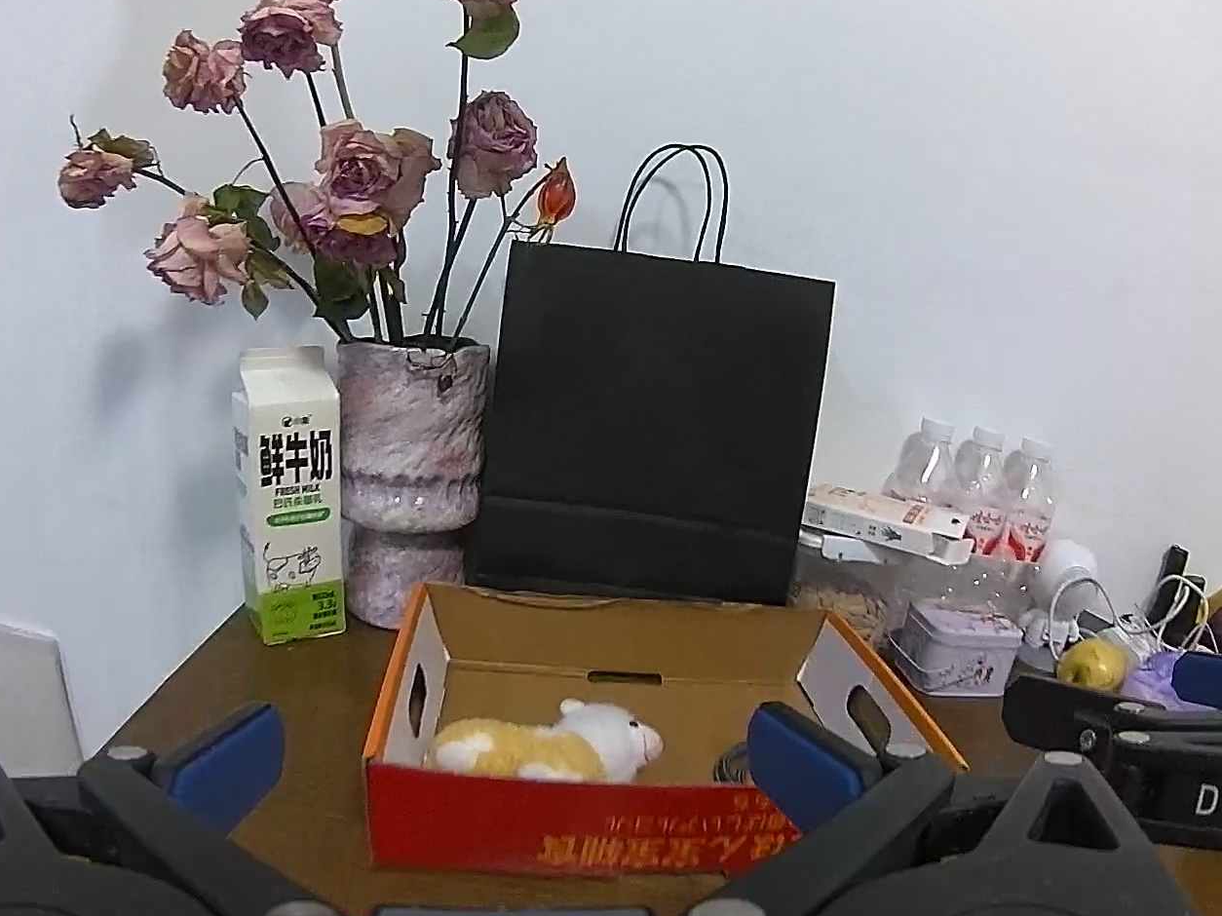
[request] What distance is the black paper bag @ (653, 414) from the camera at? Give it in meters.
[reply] I'd estimate 0.533 meters.
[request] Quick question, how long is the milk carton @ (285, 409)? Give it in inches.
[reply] Around 9.0 inches, longest side.
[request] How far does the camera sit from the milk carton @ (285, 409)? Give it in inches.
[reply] Maybe 20.1 inches.
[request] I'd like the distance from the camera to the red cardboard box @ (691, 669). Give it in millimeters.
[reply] About 551 millimeters from the camera.
